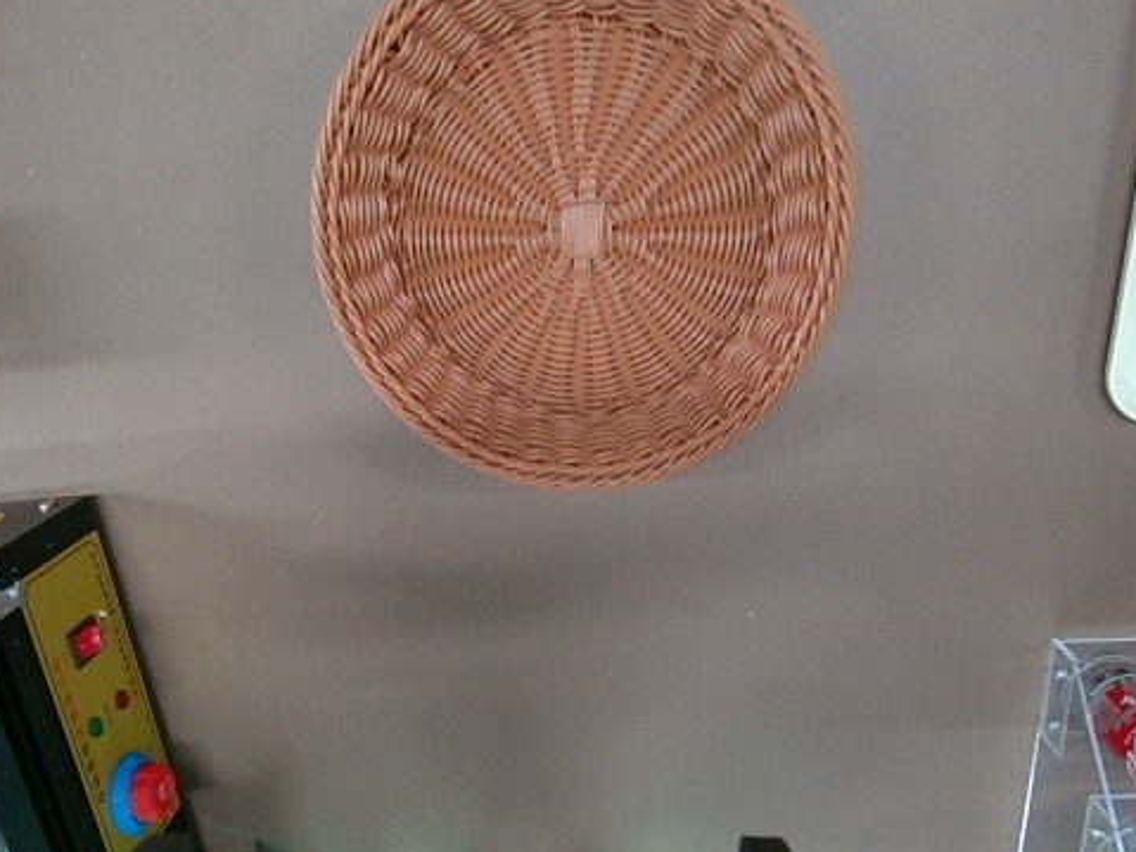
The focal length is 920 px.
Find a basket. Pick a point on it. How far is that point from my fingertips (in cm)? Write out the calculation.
Where the fingertips would meet: pixel (474, 850), depth ~ 16.3 cm
Basket: pixel (586, 174), depth ~ 52.8 cm
Ahead = object depth - fingertip depth = 52.8 - 16.3 = 36.5 cm
Right of the fingertips ~ 3.8 cm
Down from the fingertips ~ -27.2 cm
Straight-line distance = sqrt(ahead**2 + right**2 + down**2) = sqrt(36.5**2 + 3.8**2 + (-27.2)**2) = 45.7 cm
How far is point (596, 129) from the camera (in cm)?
51.9
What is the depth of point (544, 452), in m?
0.554
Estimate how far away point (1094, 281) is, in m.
0.539
